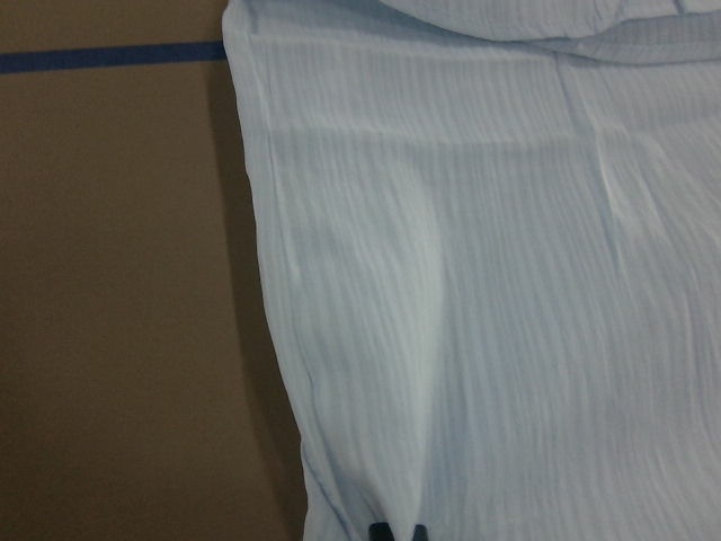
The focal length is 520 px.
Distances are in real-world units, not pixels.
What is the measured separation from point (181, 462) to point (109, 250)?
82mm

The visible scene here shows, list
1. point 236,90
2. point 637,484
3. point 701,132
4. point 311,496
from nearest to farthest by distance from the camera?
point 311,496
point 637,484
point 236,90
point 701,132

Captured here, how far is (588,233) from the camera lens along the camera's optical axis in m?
0.226

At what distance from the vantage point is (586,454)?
0.653ft

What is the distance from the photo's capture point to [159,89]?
220 mm

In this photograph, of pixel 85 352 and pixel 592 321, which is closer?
pixel 85 352

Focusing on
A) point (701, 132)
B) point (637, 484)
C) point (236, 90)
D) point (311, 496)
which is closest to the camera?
point (311, 496)

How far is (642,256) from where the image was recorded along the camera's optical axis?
22.5 centimetres

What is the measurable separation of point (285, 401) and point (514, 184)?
133 mm

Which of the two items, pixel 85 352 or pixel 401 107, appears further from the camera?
pixel 401 107

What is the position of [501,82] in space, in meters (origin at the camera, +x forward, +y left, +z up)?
(0.243, -0.065, 0.089)

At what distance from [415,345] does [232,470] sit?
0.250ft

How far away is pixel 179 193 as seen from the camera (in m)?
0.206

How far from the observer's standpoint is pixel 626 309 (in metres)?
0.216

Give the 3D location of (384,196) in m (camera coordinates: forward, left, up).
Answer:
(0.214, -0.010, 0.031)

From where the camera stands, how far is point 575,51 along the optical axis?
0.833 feet

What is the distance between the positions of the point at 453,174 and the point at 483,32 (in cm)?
7.8

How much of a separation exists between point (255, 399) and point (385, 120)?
5.06 inches

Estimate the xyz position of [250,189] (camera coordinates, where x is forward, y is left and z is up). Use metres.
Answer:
(0.209, 0.044, 0.033)

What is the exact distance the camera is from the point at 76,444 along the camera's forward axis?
0.566ft

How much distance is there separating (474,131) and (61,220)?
17.3cm

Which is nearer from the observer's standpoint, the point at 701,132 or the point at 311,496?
the point at 311,496

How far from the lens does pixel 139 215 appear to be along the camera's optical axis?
201mm
